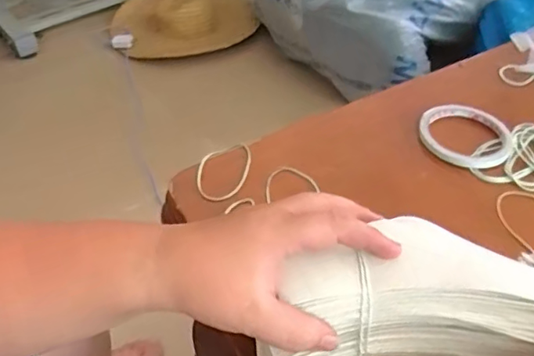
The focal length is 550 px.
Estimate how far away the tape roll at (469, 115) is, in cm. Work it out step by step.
Edge pixels: (419, 121), (512, 153)
True size ~ 10.4 cm
Size in the image = sqrt((512 - 419)**2 + (153 - 121)**2) = 98 px
Distance from the camera = focal length * true size / size in the image = 550 * 10.4 / 98 = 58.4 cm
